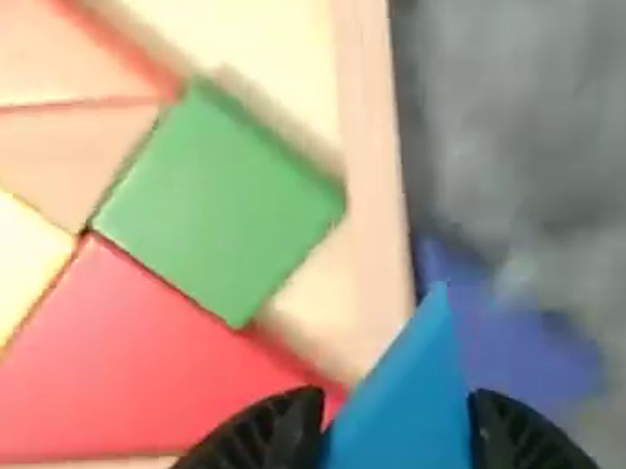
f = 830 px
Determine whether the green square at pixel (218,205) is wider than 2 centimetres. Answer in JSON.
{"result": true}
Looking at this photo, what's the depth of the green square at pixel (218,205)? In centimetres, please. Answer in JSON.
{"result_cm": 16.9}
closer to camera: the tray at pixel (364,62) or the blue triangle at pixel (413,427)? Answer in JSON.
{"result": "blue triangle"}
